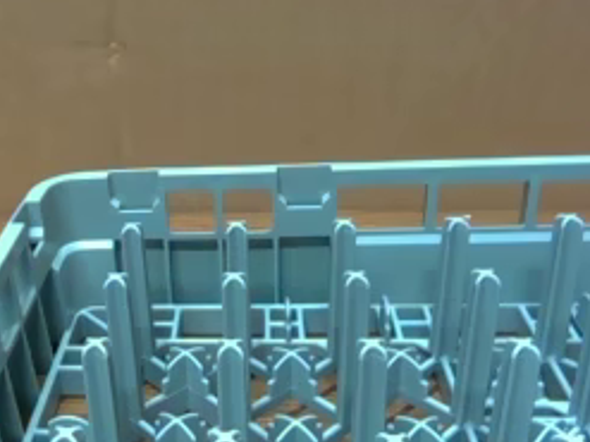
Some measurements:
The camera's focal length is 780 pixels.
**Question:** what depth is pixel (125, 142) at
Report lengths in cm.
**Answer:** 61.2

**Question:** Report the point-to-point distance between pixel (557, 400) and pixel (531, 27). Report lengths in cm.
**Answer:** 28.6

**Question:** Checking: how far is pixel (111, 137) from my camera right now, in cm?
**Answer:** 61.0

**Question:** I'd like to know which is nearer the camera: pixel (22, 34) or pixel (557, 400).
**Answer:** pixel (557, 400)

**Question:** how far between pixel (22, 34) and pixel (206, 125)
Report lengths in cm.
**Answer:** 16.0

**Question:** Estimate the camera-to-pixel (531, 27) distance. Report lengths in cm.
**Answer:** 58.8

